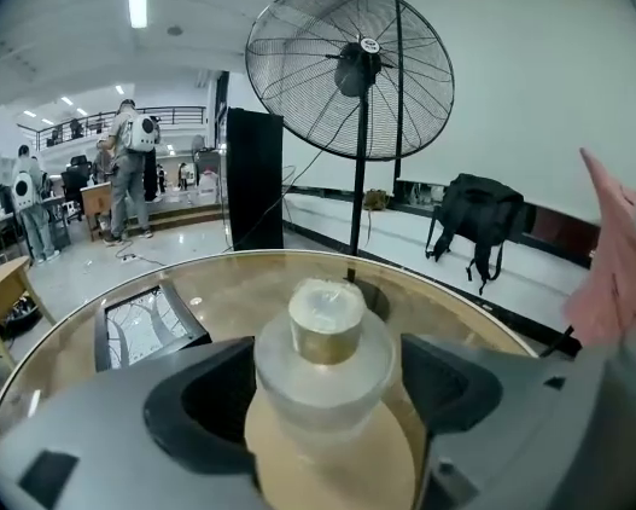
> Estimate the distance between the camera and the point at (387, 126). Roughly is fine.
About 560 mm.
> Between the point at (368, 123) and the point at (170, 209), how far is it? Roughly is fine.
About 3220 mm.
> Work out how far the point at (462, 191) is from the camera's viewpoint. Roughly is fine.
About 743 mm.
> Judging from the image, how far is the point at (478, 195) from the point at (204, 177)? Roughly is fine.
About 3698 mm.
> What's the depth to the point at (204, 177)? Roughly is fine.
About 2820 mm.
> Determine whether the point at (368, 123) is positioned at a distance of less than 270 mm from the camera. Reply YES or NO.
NO.
